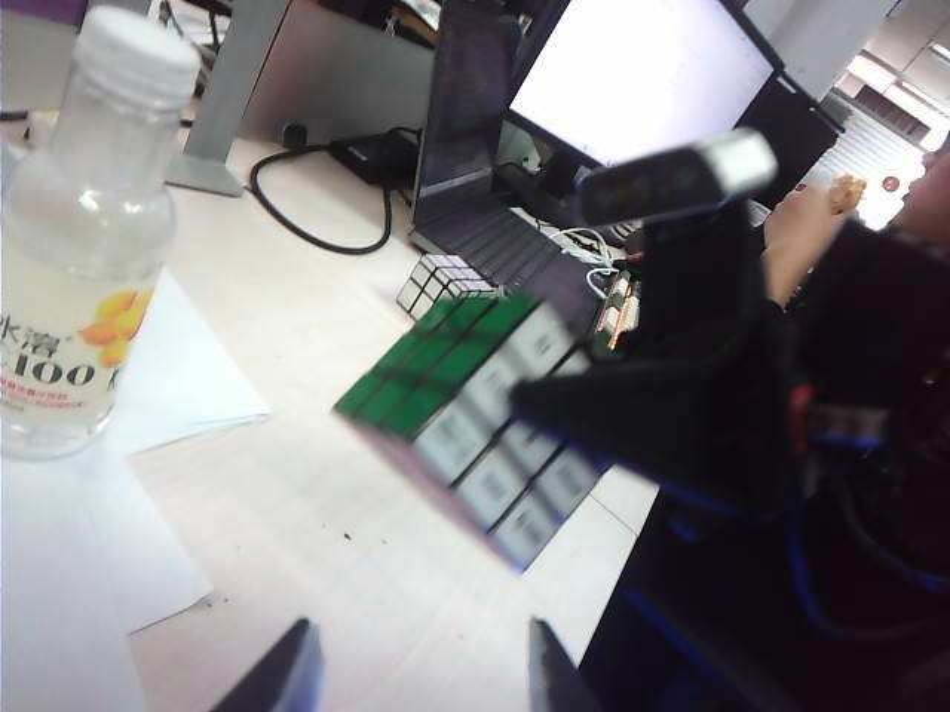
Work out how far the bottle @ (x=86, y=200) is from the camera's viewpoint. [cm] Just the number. 25.9
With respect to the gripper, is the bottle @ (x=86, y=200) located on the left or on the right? left
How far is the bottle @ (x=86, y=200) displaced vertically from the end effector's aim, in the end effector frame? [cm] up 0.6
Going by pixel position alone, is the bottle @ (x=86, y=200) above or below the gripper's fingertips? above
